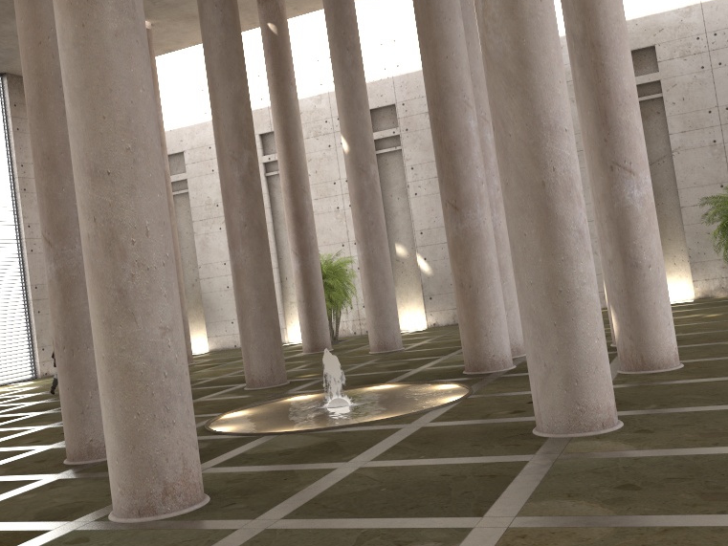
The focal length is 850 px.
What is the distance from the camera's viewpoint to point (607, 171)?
468 inches

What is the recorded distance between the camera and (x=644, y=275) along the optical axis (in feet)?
38.6

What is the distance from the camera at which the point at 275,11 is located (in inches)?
919

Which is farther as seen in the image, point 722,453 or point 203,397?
point 203,397

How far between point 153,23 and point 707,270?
58.6ft

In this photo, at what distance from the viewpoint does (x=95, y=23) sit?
7.24 m

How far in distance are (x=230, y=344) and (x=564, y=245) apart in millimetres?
23053

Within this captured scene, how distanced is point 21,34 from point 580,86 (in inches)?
300

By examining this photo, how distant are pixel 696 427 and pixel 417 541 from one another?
358cm

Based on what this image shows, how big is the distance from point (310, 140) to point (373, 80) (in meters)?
2.96

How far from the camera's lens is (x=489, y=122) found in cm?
1596

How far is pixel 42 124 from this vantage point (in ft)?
34.3

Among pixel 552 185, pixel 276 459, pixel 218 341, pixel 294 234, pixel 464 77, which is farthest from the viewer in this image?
pixel 218 341

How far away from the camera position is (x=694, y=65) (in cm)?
2404

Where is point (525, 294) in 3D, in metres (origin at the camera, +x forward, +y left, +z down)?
(8.54, -1.61, 0.22)

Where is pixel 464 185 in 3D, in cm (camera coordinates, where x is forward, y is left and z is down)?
(1409, -166, -146)

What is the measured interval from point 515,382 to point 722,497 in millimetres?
6680

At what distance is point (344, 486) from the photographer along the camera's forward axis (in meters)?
7.50

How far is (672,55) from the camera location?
24.2 m

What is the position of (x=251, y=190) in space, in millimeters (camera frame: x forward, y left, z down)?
(16247, 2179, -1587)

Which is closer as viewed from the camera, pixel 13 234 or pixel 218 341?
pixel 13 234

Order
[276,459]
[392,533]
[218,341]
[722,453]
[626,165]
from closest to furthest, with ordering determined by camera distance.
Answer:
[392,533], [722,453], [276,459], [626,165], [218,341]

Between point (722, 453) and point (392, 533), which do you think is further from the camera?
point (722, 453)
